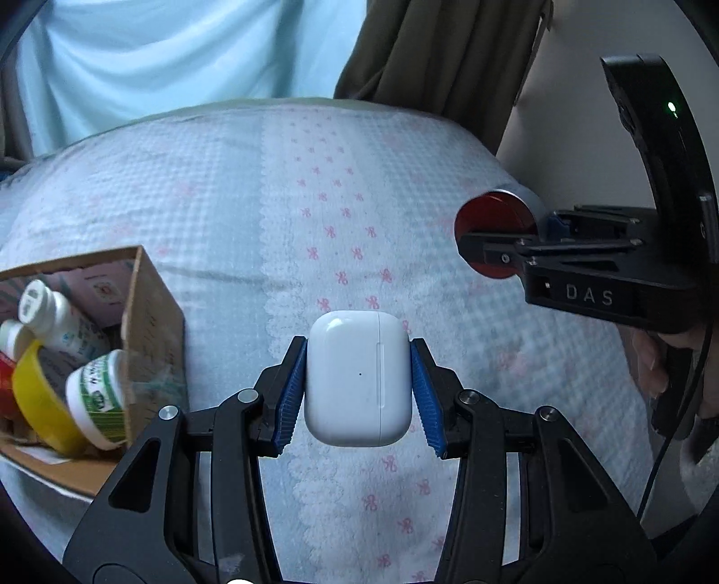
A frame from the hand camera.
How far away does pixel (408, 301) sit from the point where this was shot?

about 10.5 inches

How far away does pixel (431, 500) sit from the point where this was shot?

about 6.2 inches

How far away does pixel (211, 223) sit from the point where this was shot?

about 10.9 inches

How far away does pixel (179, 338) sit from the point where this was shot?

about 7.5 inches

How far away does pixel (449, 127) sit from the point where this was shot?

about 21.3 inches

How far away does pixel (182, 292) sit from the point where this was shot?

about 8.8 inches

